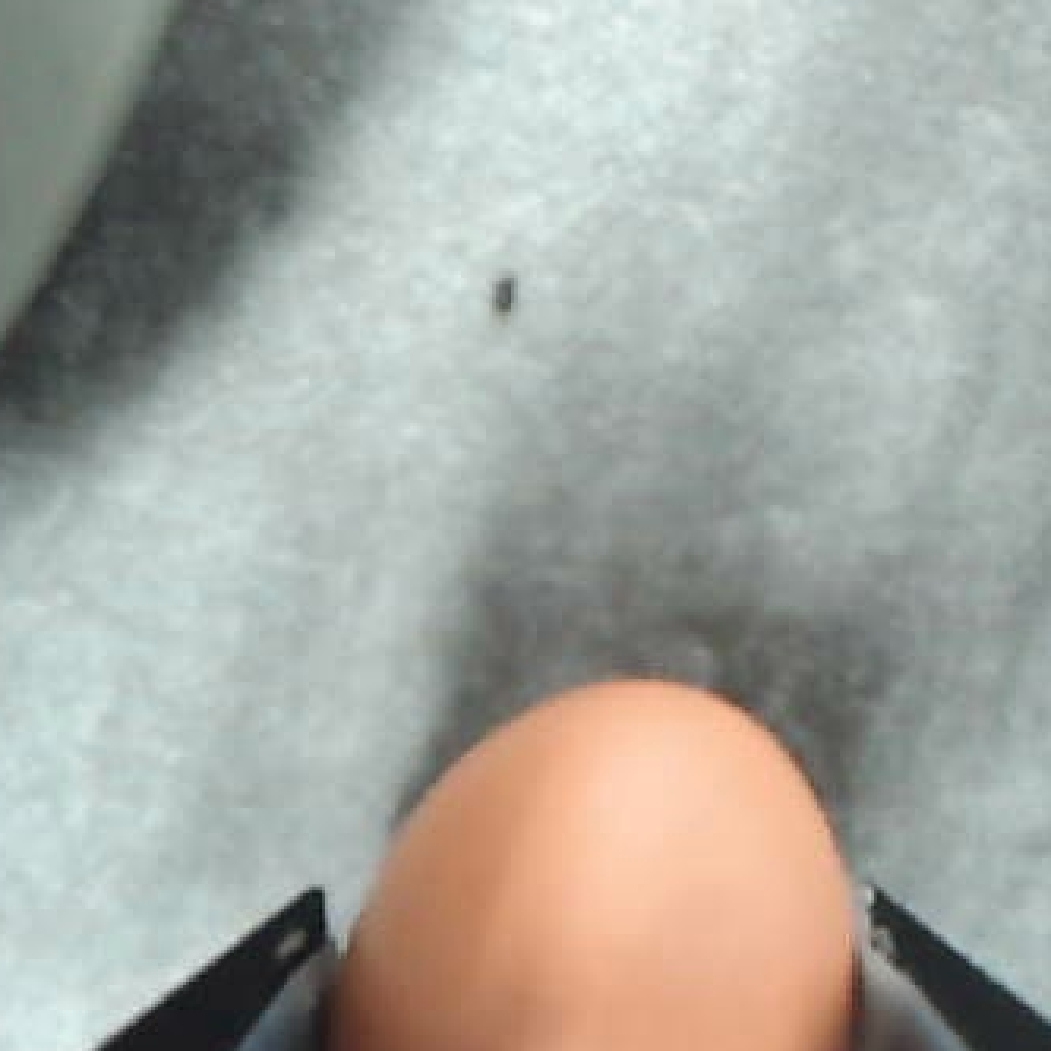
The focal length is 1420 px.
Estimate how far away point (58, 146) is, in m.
0.108
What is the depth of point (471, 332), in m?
0.141
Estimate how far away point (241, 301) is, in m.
0.142
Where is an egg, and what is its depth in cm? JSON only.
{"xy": [594, 1002], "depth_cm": 10.0}
